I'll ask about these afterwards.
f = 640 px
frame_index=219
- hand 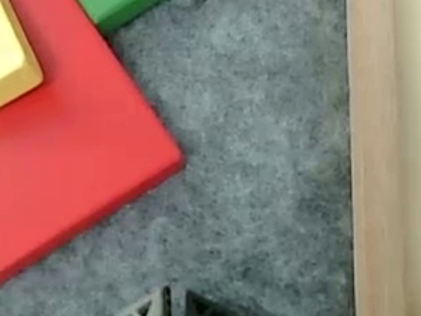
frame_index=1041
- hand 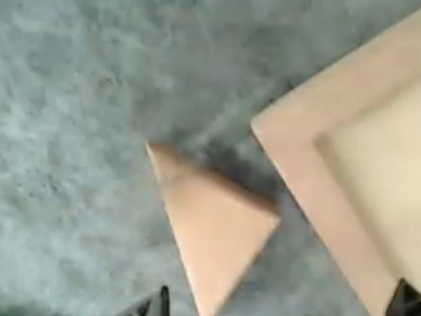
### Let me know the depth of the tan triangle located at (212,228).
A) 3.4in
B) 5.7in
B)

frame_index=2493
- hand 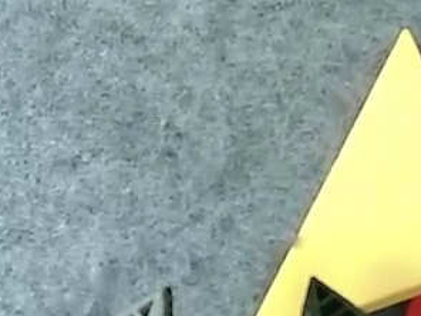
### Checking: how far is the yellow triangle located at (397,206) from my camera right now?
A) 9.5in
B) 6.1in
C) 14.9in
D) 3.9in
B)

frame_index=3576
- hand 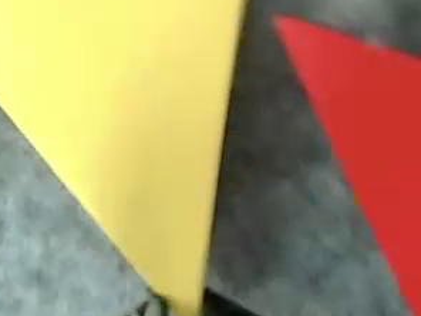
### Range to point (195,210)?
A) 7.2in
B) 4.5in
B)

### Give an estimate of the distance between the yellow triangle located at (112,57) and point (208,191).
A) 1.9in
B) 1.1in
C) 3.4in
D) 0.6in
B)

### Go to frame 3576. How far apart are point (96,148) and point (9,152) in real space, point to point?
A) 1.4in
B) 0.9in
B)

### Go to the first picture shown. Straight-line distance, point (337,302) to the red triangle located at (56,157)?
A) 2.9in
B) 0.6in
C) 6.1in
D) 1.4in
A)

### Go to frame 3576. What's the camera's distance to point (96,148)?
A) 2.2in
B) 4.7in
B)

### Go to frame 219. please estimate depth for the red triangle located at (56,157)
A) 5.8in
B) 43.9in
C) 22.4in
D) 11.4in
A)

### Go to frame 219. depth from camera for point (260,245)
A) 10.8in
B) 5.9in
B)

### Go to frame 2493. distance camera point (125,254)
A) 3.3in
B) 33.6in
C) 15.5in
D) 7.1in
D)

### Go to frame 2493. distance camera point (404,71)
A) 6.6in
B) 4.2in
A)

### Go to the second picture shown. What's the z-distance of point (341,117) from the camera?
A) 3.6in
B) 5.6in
B)

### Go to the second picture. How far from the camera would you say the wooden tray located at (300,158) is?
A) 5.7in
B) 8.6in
A)

